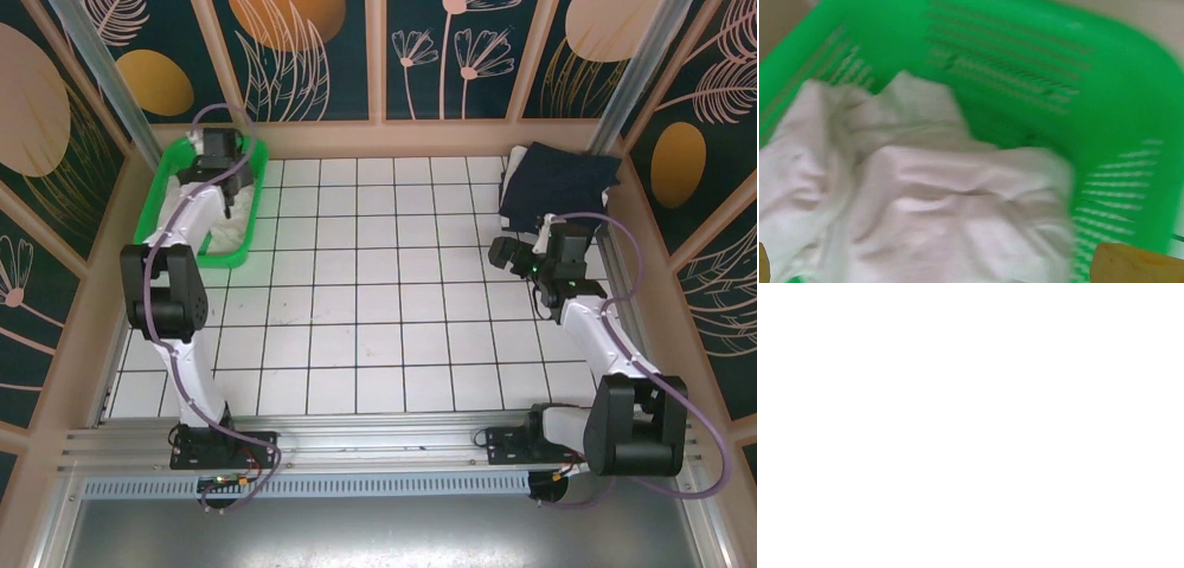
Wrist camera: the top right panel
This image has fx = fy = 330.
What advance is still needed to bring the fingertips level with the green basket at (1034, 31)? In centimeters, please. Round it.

18

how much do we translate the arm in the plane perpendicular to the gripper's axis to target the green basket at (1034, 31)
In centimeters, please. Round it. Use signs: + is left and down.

[-8, -4]

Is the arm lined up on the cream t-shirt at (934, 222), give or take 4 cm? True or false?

false

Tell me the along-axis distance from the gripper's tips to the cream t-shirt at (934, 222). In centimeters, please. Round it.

10

